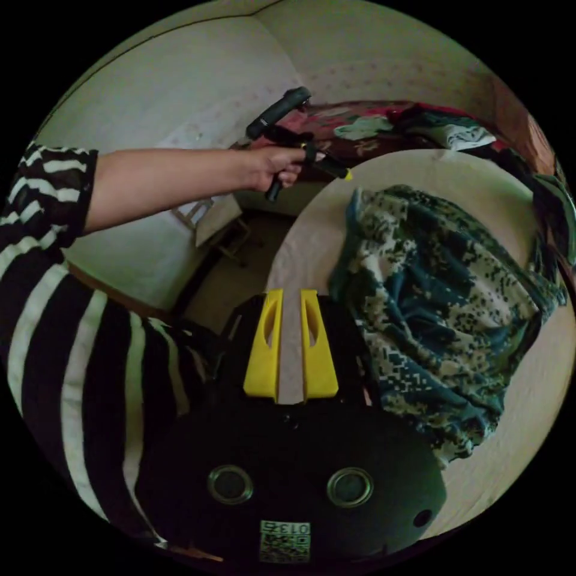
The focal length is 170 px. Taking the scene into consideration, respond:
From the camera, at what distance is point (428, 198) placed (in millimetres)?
277

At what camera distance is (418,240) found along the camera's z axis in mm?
268

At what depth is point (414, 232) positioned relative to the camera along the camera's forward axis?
0.28 m

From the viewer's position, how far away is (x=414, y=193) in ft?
0.99
